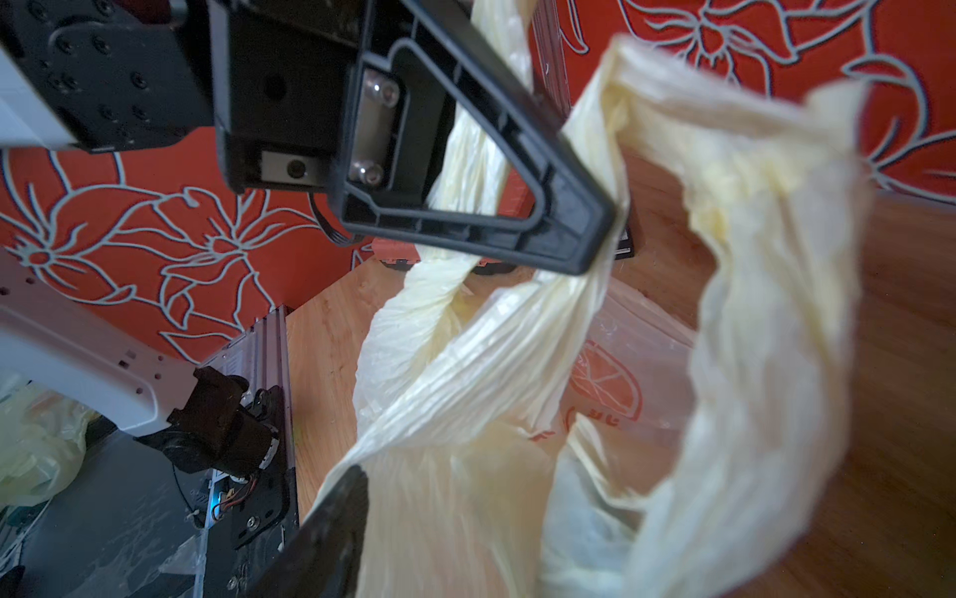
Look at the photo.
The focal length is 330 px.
- Operator question: is the bag seen at (x=602, y=514) to the gripper's left in this view? Return a boolean.
- False
- what is distance of the bag seen at (x=602, y=514) to the camera
- 71 mm.
